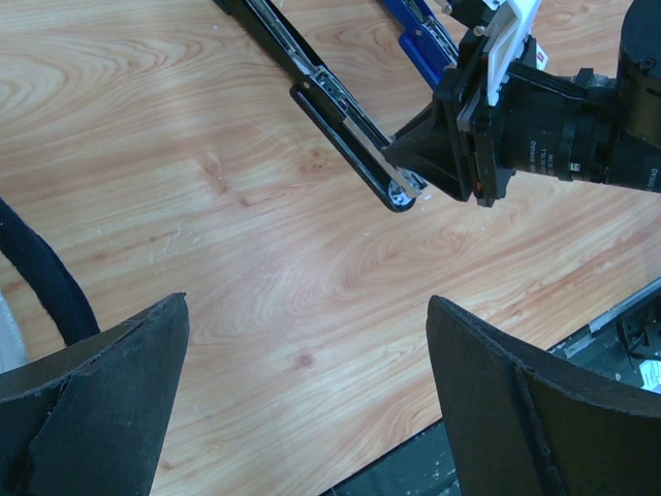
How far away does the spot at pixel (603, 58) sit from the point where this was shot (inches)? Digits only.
23.0
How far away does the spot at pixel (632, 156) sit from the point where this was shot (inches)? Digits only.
9.0
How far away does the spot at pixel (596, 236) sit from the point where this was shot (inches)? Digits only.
22.3
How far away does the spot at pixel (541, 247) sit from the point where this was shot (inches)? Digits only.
20.5
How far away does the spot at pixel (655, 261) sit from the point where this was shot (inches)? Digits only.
24.7
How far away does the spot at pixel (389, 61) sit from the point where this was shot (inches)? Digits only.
16.8
